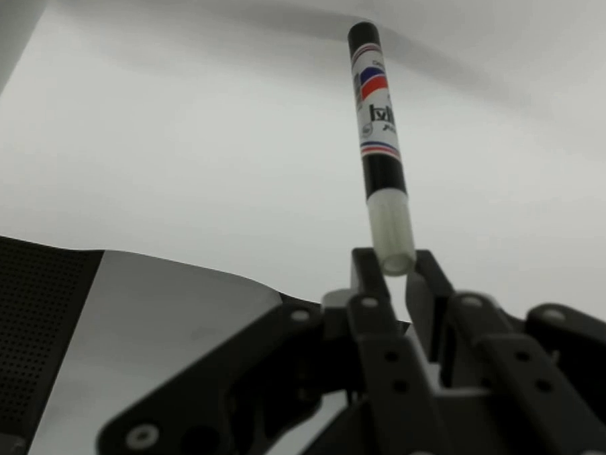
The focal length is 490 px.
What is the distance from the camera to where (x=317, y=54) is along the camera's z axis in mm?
267

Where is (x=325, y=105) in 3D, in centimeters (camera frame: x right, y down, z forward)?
(1.4, -7.4, 29.9)

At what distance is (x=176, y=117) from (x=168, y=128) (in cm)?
1.4

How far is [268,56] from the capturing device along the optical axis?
272 mm

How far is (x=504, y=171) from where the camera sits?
332mm

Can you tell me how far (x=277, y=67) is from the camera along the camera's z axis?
0.278 meters

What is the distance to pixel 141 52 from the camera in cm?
28.1

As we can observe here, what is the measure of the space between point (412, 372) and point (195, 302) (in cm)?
80.1

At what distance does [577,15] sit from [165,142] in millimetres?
259

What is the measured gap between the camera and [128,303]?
83.0 cm

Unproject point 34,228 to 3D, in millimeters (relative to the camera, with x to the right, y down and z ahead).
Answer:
(-267, 1, 493)

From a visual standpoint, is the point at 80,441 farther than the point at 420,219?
Yes

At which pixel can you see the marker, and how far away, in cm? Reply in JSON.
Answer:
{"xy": [381, 121], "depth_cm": 19.5}

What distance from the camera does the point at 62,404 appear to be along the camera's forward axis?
2.425ft

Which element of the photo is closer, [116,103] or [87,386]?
[116,103]

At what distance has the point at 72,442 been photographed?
2.374 ft

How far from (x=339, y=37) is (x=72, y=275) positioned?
0.706m
